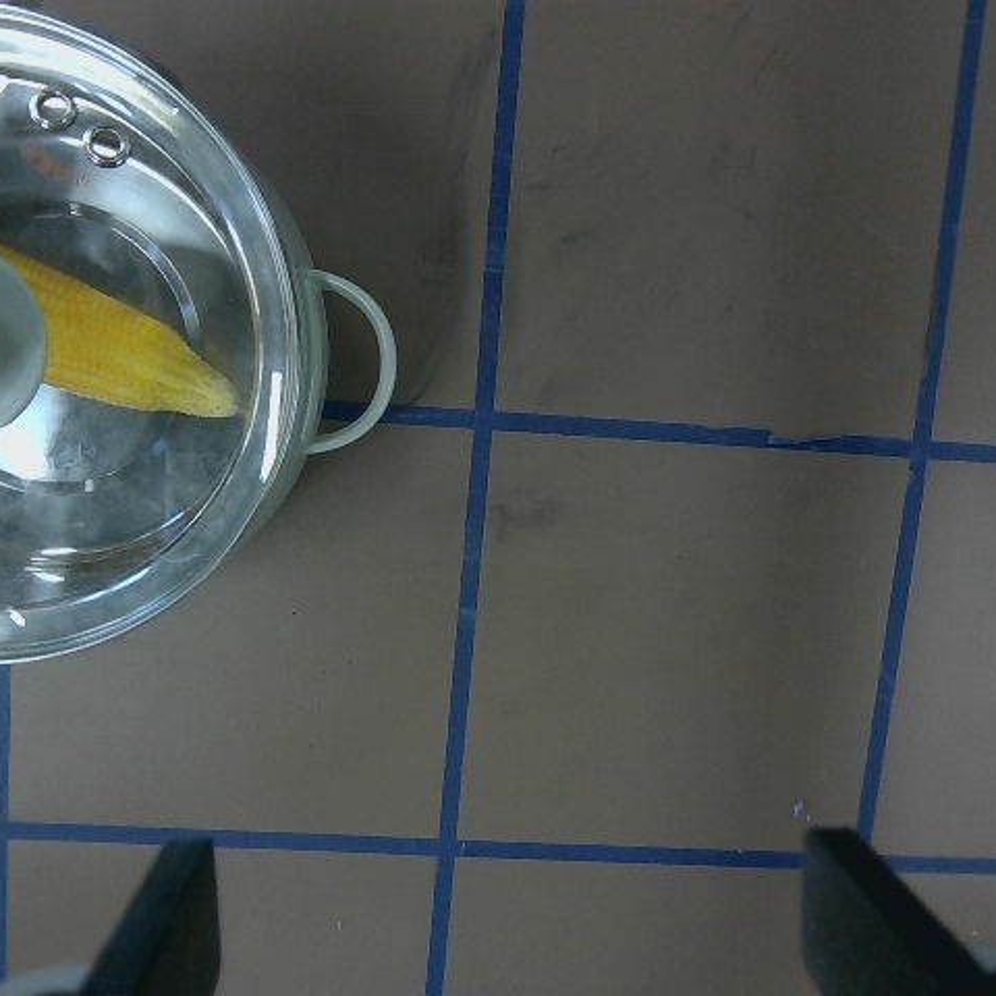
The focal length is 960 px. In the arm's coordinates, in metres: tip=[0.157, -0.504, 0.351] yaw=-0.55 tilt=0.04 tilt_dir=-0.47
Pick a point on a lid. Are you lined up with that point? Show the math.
Lid: pixel (32, 341)
Where the gripper would land: (427, 549)
Gap right in the image ≈ -0.136 m
Gap up in the image ≈ 0.098 m
Image right, in the arm's axes = (cos(yaw), sin(yaw)) = (cos(-0.55), sin(-0.55)) = (0.853, -0.523)
Image up, in the arm's axes = (-sin(yaw), cos(yaw)) = (0.523, 0.853)
Move = gap right × image right + gap up × image up = -0.136 × (0.853, -0.523) + 0.098 × (0.523, 0.853) = (-0.065, 0.155) m
Goal = tip + move = (0.157, -0.504) + (-0.065, 0.155) = (0.092, -0.349) m
Length of the move = √((-0.065)² + 0.155²) = 0.168 m
Lined up (within 0.02 m)? 0.168 ≥ 0.02, so no
